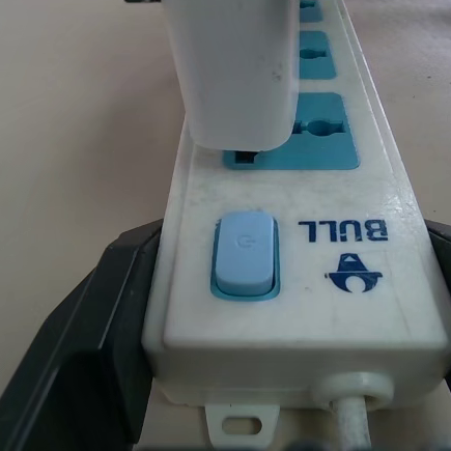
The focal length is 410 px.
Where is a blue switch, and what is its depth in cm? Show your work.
Pixel: (245, 253)
Endpoints: (213, 255), (279, 255)
Size in the image = 279 - 213 = 66 px
Physical size ≈ 1.3 cm
Distance from the camera = focal length × physical size / size in the image = 410 × 1.3 / 66 = 8.1 cm
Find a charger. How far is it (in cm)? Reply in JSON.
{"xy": [230, 47], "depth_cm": 7.4}
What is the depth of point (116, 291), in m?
0.071
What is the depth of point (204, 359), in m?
0.071
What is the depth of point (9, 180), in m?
0.141
